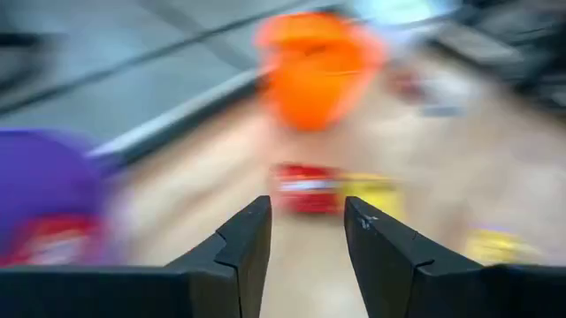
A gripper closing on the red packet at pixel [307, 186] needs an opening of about 7.7 centimeters.
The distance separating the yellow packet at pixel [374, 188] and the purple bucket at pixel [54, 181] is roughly 33.3 centimeters.
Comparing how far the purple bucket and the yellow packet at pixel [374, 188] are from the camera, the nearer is the purple bucket.
